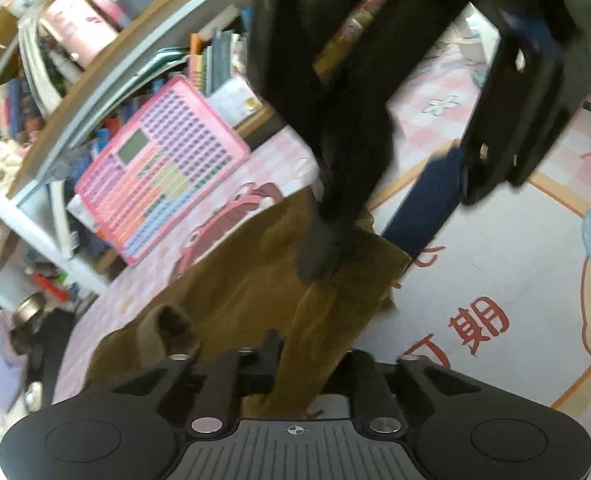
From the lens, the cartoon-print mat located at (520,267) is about 13.3 cm away.
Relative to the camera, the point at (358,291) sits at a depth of 9.6 cm.
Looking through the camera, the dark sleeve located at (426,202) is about 10.0 cm away.
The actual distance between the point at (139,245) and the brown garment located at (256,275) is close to 37.7 cm.
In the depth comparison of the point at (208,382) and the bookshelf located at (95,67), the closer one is the point at (208,382).
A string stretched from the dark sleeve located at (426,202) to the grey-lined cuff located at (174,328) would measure 21.9 cm.
